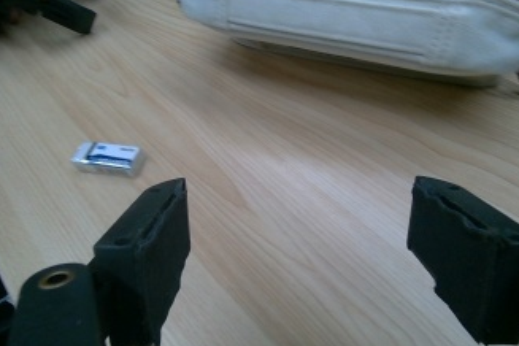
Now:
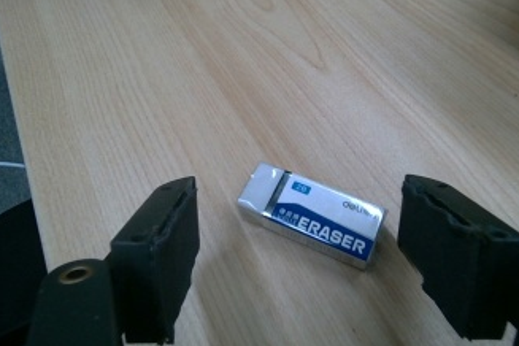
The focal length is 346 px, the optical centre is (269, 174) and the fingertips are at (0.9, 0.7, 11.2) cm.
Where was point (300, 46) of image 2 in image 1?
[115, 87]
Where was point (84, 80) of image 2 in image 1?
out of view
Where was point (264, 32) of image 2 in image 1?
[95, 83]
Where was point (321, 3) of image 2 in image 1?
[129, 62]
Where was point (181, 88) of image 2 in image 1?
[47, 119]
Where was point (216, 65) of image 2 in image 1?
[67, 105]
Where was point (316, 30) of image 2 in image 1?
[125, 77]
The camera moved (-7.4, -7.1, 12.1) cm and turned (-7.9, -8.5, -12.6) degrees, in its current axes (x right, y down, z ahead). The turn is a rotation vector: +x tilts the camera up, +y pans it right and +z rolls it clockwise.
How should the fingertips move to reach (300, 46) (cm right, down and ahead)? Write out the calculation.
Same point in image 1: (115, 87)
Lens distortion: small
Corrected for the turn = (115, 87) rotated by (7.9, 8.5, 12.6) degrees = (194, 14)
Shift in x = 194 - 300 = -106 px
Pixels from centre = 194 - 269 = -75 px
Depth = (focal length · move right - pixels from centre · move ahead) / shift = (346 · (-7.4) - (-75) · 12.1) / (-106) = (-2560.4 - (-907.5)) / (-106) = -1652.9 / (-106) = 15.6 cm
Right of the camera = (x - centre x) · depth / focal length = (300 - 269) · 15.6 / 346 = 1.4 cm
Down from the camera = (y - centre y) · depth / focal length = (46 - 174) · 15.6 / 346 = -5.8 cm
From the fingertips = (right, down, depth) - fingertips = (1.4, -5.8, 15.6) - (0.9, 0.7, 11.2) = (0.5, -6.5, 4.4) cm
If I closed now, would that point be between the fingertips? no
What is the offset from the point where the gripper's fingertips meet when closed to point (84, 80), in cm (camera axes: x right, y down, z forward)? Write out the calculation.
Same point in image 1: out of view, so can't triangulate
Depth ≈ 15.5 cm
Right of the camera = (x - centre x) · depth / focal length = (84 - 269) · 15.5 / 346 = -8.3 cm
Down from the camera = (y - centre y) · depth / focal length = (80 - 174) · 15.5 / 346 = -4.2 cm
From the fingertips = (right, down, depth) - fingertips = (-8.3, -4.2, 15.5) - (0.9, 0.7, 11.2) = (-9.2, -4.9, 4.3) cm
If I closed now, would that point be between the fingertips? no
